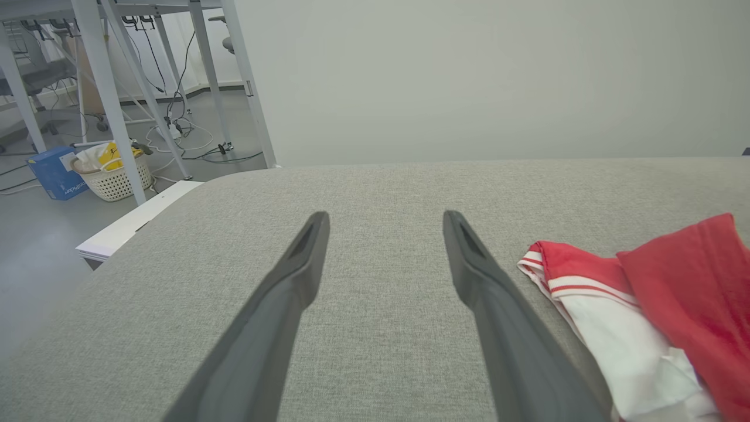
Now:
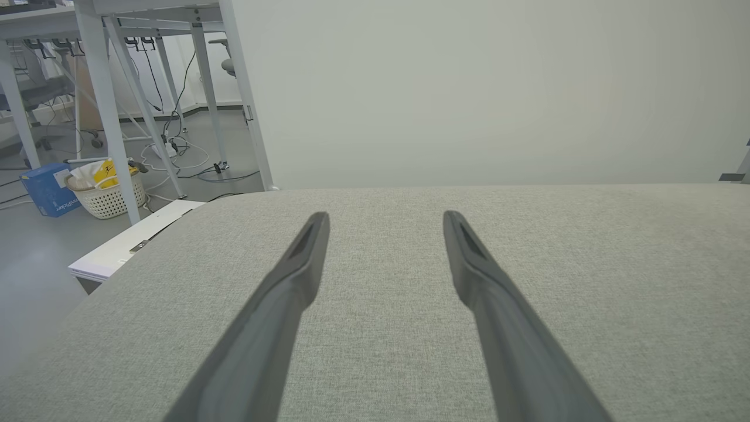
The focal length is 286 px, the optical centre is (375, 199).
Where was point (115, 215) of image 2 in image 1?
[122, 197]
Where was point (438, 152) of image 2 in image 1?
[446, 127]
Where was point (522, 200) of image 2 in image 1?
[536, 173]
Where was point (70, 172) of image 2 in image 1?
[76, 155]
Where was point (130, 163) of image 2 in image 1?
[134, 145]
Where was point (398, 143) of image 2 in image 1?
[404, 117]
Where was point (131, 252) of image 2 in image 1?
[135, 232]
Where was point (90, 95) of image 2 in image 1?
[92, 78]
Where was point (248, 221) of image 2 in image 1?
[249, 198]
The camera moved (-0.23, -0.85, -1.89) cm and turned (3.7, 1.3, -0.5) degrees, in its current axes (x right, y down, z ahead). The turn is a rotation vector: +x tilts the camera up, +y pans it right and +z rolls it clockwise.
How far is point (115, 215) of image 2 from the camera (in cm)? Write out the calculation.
Same point in image 1: (122, 197)
Lens distortion: too large to triangulate
Estimated depth ≈ 122.7 cm
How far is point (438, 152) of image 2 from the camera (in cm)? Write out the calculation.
Same point in image 1: (446, 127)
Lens distortion: small
With the camera's turn undone = (446, 127) rotated by (-3.7, -1.3, 0.5) degrees = (439, 147)
Parallax in y = 147 - 152 = -5 px, too small to triangulate
Estimated depth ≈ 69.5 cm
